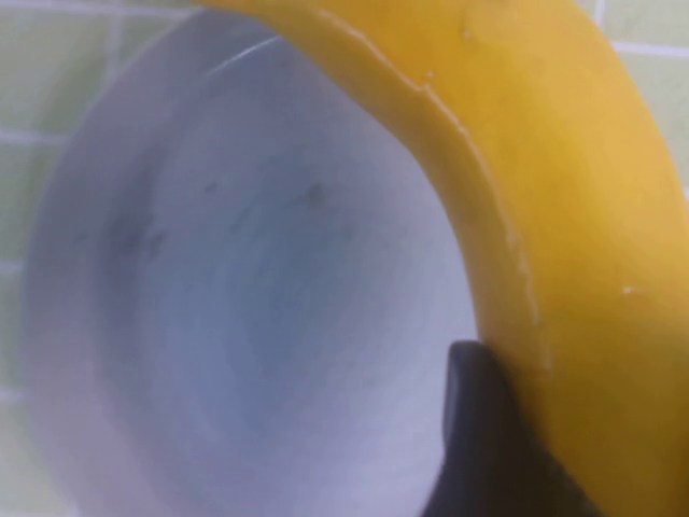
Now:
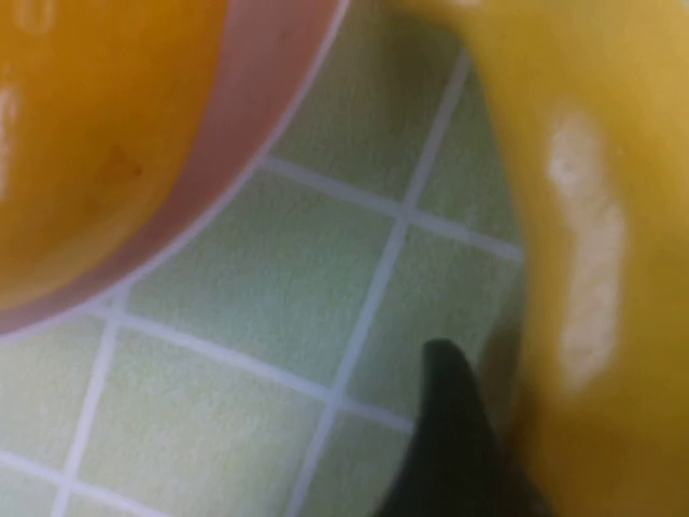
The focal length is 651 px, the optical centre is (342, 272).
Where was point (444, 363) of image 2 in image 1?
on the gripper
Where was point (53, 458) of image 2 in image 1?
out of view
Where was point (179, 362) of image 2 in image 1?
out of view
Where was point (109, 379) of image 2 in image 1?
out of view
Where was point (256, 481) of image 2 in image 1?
out of view
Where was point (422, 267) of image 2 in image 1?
out of view
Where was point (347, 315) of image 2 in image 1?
out of view
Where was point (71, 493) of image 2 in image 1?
out of view
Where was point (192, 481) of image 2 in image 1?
out of view
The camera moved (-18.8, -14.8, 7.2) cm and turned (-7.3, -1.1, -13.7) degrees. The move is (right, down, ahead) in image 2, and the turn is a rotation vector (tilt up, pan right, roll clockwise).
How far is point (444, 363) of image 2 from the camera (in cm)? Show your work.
Same point in image 1: it moves with the camera, so can't triangulate
Depth by eye: about 10.8 cm
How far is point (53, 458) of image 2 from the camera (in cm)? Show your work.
Same point in image 1: out of view, so can't triangulate
Depth by eye: about 15.5 cm
